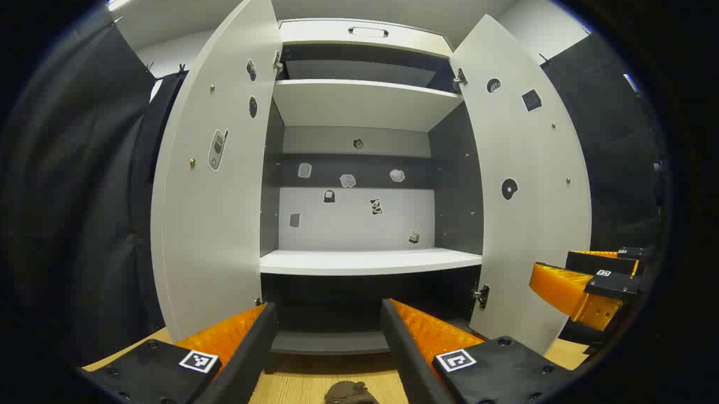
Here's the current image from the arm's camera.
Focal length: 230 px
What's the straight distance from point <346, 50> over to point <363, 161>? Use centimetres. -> 39.4cm
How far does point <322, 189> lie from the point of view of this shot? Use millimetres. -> 674mm
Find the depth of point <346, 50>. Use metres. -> 0.495m
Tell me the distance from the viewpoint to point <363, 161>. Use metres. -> 0.701m
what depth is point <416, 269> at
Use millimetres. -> 392mm
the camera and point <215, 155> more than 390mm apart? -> no
